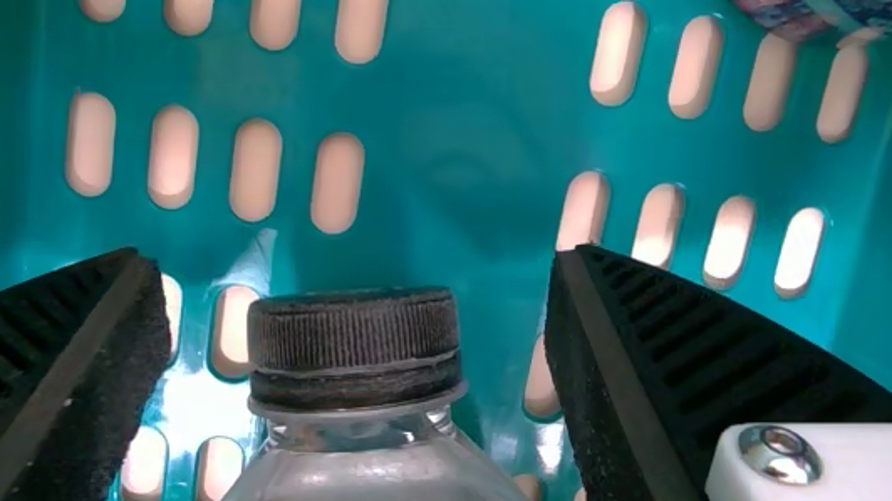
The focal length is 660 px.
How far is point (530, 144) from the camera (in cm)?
14.4
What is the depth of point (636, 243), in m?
0.150
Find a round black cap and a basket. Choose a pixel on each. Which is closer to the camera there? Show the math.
Round black cap: at (363, 347), depth: about 10.5 cm
Basket: at (64, 113), depth: about 13.5 cm
Depths: 10.5 < 13.5
Answer: round black cap
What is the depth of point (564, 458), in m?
0.159
